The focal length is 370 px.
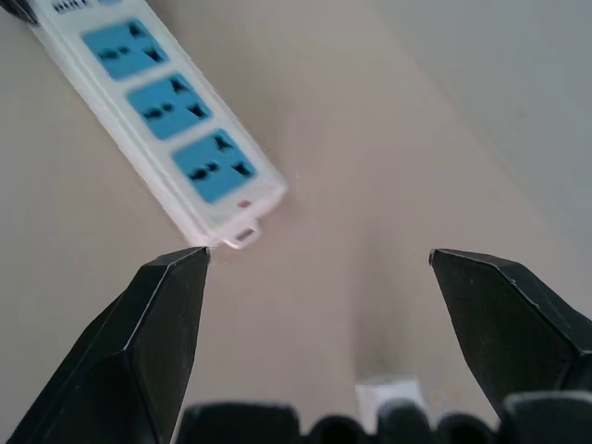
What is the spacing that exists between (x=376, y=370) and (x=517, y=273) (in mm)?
170

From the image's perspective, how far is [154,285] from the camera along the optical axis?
0.07 meters

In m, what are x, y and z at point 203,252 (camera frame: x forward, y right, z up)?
(0.102, -0.024, -0.008)

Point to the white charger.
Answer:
[388, 392]

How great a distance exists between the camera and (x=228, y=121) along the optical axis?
206 millimetres

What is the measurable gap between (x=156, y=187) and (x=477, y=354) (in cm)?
17.2

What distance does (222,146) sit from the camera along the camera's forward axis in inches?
8.07

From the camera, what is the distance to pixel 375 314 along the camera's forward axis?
23.4cm

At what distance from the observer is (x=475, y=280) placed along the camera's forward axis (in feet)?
0.27

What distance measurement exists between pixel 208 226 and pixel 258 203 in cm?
3.1

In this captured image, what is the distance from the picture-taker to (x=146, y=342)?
0.06 meters

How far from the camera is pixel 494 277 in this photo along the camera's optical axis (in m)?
0.08

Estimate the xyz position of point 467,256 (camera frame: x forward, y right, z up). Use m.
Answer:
(0.088, 0.043, -0.008)

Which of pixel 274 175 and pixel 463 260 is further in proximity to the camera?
pixel 274 175

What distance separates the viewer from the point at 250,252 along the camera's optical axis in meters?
0.22

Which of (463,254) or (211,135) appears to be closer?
(463,254)

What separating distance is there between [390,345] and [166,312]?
0.19 meters
